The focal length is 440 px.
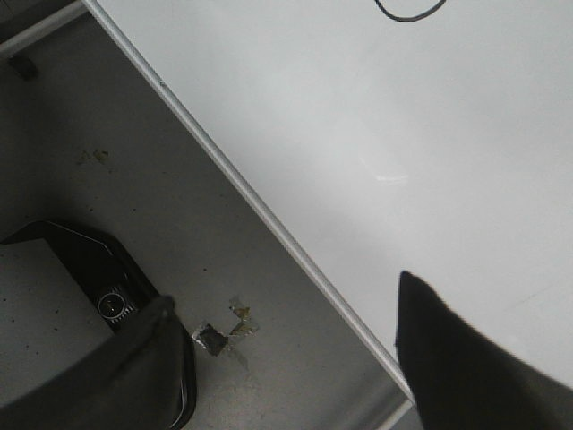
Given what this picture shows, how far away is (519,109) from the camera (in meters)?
0.272

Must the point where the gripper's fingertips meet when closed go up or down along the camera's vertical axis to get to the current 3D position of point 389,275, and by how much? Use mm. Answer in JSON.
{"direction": "down", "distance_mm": 29}

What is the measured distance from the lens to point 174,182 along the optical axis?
115.2 centimetres

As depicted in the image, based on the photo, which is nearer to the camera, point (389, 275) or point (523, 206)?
point (523, 206)

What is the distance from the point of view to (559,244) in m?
0.289

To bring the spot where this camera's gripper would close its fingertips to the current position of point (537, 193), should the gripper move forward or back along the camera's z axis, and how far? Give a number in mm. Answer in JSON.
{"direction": "forward", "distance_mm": 168}

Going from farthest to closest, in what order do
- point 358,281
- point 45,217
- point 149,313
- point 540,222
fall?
point 45,217, point 358,281, point 540,222, point 149,313

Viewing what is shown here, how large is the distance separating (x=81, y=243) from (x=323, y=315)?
598mm

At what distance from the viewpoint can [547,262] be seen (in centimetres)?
29.8

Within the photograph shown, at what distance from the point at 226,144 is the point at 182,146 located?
762mm

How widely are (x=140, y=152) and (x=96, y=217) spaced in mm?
198

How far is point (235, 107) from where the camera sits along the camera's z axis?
0.416m

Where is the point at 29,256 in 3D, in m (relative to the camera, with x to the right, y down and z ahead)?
(-0.457, 0.093, 0.801)

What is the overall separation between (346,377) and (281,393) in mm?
167

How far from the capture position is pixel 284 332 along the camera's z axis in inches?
43.49

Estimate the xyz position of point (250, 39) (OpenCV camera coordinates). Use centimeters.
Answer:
(-2.8, -13.9, 37.5)

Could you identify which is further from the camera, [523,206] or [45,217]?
[45,217]

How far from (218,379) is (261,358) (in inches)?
4.41

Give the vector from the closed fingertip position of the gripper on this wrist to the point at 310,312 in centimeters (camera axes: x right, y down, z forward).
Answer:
(6.4, 24.1, 100.5)

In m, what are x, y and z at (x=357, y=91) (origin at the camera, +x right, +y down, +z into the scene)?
(0.056, -0.085, 0.334)

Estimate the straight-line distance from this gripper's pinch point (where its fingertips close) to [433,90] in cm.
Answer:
23.5

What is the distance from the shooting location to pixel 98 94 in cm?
117.6

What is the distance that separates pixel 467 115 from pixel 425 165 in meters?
0.047

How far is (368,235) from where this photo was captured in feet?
1.252

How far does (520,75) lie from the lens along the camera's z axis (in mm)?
265

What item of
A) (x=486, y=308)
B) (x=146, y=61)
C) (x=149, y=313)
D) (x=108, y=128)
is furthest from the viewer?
(x=108, y=128)

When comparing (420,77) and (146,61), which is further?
(146,61)
